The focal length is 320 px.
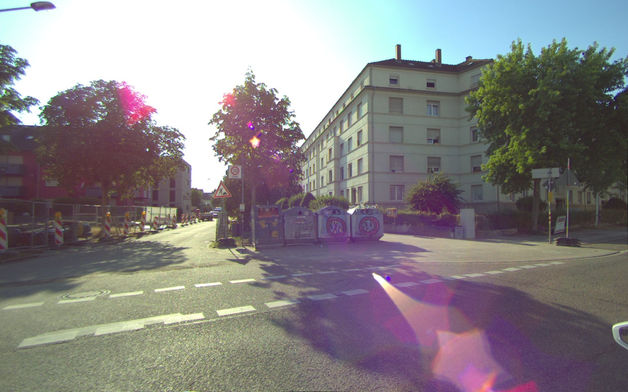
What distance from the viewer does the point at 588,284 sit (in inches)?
244

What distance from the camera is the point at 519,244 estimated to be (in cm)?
1276

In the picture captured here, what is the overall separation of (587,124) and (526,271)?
14.3m

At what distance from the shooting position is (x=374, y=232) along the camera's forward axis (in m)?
14.6

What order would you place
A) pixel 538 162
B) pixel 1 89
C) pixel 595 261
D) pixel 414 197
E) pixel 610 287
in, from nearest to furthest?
pixel 610 287, pixel 595 261, pixel 1 89, pixel 538 162, pixel 414 197

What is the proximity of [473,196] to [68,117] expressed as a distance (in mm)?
35710

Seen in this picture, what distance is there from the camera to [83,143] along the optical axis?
20.4m

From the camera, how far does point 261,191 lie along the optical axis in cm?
2199

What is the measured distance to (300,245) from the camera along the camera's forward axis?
13.2m

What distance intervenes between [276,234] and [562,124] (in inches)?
616

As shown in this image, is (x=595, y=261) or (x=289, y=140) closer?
(x=595, y=261)

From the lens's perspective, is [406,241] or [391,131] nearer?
[406,241]

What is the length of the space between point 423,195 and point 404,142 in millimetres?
13362

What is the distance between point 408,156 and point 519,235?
1806 cm

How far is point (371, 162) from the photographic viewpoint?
33.4 m

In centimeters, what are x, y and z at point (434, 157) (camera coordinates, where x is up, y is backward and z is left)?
(434, -3529, -1292)

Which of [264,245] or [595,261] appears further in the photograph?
[264,245]

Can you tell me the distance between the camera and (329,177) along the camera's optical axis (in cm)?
4660

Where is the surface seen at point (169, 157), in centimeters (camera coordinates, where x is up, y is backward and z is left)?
(281, -2286, 1041)

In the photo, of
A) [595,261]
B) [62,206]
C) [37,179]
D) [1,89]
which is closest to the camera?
[595,261]

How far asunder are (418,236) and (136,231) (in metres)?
19.0

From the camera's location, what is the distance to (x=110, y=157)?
1924cm

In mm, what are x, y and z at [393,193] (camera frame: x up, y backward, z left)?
(524, -34184, -8212)
